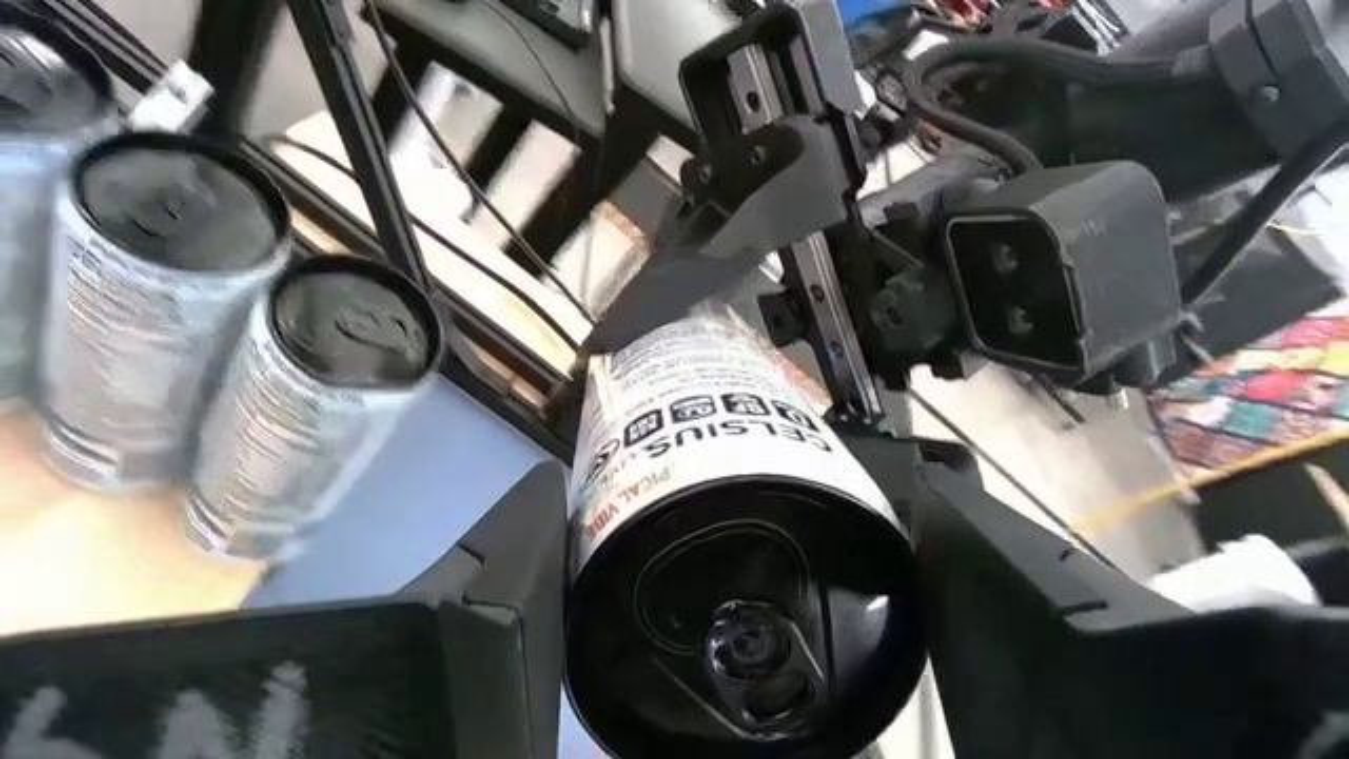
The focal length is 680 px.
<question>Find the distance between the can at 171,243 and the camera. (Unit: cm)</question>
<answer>The depth is 18.8 centimeters.</answer>
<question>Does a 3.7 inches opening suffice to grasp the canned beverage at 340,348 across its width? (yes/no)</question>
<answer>Yes</answer>
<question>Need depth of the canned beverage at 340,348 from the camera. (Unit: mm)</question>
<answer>Close to 205 millimeters.</answer>
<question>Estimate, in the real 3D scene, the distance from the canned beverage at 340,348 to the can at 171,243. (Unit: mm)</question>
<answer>Close to 52 millimeters.</answer>
